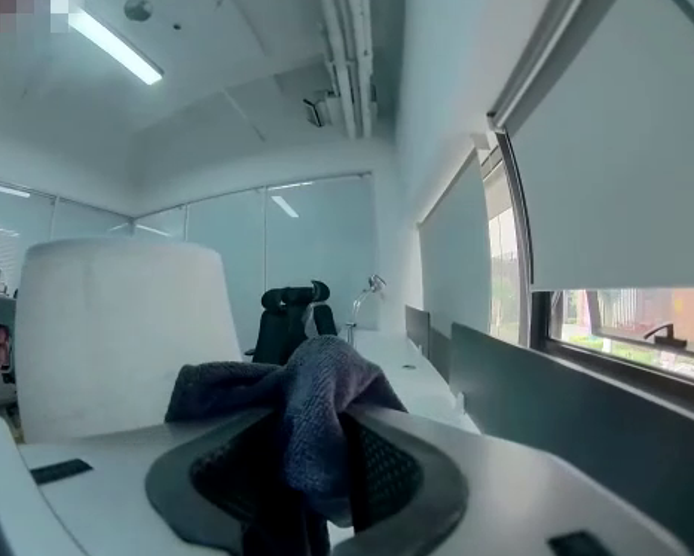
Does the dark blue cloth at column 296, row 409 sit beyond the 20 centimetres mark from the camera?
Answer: no
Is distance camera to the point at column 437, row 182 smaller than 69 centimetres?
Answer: no
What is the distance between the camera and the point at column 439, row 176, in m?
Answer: ~1.245 metres
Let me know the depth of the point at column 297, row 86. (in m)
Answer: ~2.332 metres
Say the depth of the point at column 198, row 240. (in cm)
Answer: ~246.7 centimetres
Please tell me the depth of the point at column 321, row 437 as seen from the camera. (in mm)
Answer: ~74 millimetres
